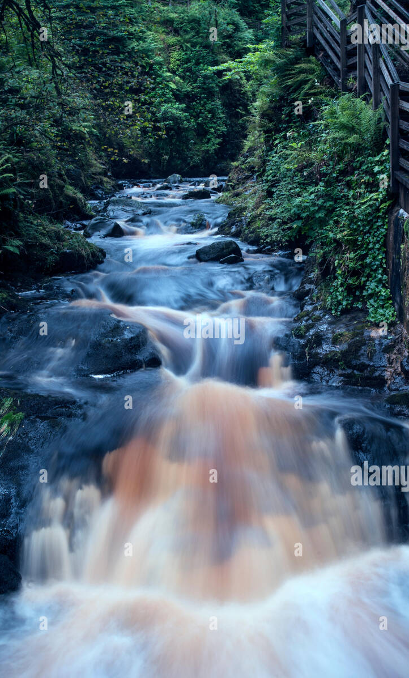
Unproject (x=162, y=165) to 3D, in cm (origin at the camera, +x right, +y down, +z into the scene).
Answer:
(-198, -815, 2379)

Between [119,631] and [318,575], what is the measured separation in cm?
199

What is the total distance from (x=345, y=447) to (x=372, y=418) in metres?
0.55

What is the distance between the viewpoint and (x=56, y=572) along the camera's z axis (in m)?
5.03

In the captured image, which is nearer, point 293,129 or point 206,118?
point 293,129

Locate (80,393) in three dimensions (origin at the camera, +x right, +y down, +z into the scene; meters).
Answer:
(-1.68, 0.75, 6.78)

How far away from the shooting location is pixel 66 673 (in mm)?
4065

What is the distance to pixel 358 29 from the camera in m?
9.50

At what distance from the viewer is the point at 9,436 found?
5664mm

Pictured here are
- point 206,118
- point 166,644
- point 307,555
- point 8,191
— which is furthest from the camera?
point 206,118

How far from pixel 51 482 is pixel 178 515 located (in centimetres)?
142

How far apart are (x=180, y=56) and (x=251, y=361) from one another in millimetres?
22403

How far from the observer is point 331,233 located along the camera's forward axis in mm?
7995

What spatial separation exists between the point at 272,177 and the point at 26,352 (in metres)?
6.47

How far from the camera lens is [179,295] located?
10.00 metres

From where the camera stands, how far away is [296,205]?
27.7ft

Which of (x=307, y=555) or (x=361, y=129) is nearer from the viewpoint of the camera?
(x=307, y=555)

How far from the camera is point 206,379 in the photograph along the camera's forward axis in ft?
25.3

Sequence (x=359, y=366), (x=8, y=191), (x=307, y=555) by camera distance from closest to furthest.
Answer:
(x=307, y=555)
(x=359, y=366)
(x=8, y=191)

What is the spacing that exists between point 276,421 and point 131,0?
2274 cm

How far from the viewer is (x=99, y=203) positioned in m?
16.8

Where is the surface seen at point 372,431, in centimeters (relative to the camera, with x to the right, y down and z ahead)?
(196, 108, 573)

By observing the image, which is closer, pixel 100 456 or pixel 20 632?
pixel 20 632
